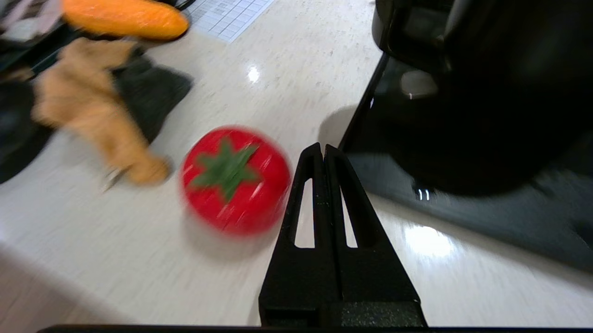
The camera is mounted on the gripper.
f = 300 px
The spot at 459,231 and the kettle seen at 486,92 sit about 4.3 inches from each other.
Along the camera's viewing axis, the spot at 91,161 is 11.2 inches out.
From where the picture was taken, the kettle seen at 486,92 is about 9.0 inches away.
